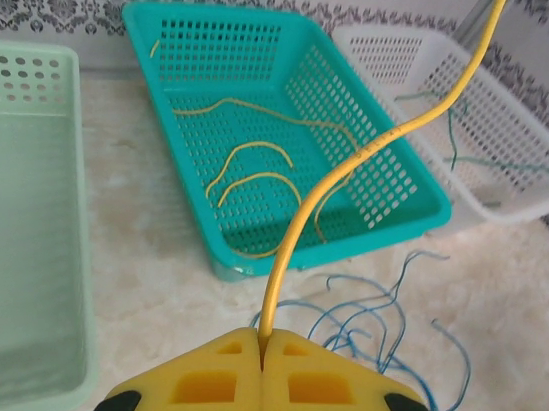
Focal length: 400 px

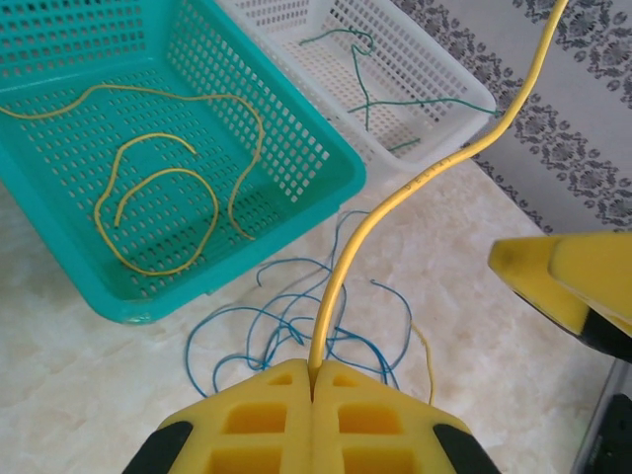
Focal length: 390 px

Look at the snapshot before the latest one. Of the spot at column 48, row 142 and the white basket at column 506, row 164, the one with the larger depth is the white basket at column 506, row 164.
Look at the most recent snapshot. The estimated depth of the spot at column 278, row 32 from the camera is twenty-three inches.
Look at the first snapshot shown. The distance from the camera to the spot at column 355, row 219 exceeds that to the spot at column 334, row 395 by sixteen inches.
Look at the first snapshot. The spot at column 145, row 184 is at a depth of seventeen inches.
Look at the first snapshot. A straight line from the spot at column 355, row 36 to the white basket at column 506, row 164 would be twelve inches long.
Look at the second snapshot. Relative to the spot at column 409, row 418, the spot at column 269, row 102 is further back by thirteen inches.
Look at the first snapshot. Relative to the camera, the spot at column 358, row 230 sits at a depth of nineteen inches.
